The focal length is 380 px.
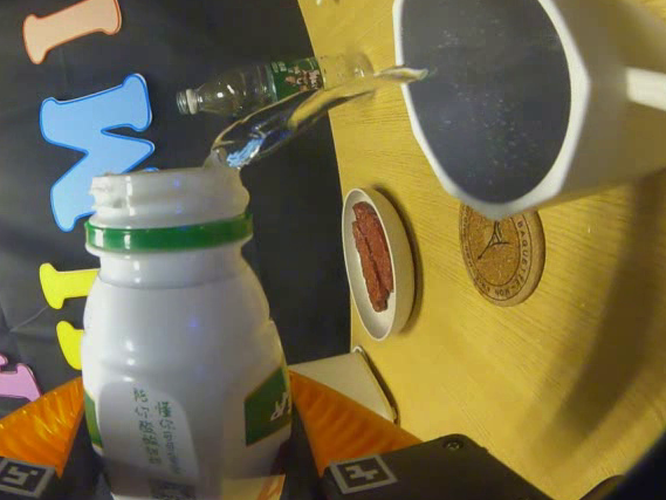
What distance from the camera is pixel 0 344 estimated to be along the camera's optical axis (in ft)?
2.24

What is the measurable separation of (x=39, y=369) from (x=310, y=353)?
0.69m

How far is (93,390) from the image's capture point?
0.237ft

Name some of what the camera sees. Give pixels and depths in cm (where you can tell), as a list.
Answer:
- stream [309, 109]
- bottle [184, 346]: 7.3 cm
- cup [526, 76]
- table [608, 334]

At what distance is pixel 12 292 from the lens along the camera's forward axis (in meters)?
0.66

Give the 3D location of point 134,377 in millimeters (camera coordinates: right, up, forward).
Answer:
(-40, -33, 70)

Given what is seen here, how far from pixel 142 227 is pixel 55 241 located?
0.79 meters

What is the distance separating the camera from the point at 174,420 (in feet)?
0.24

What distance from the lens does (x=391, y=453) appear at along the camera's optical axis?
0.08 metres

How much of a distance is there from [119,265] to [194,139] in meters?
0.68

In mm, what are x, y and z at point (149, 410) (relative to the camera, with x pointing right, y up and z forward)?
(-37, -42, 71)

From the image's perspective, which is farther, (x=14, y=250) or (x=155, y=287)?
(x=14, y=250)

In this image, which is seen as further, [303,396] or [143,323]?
[303,396]

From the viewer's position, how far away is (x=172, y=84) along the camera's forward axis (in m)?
0.62

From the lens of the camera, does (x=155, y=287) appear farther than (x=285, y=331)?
No

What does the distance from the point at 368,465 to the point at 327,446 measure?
0.061 ft

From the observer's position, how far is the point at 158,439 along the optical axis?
7.3cm

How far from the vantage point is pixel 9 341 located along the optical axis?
68.7 cm
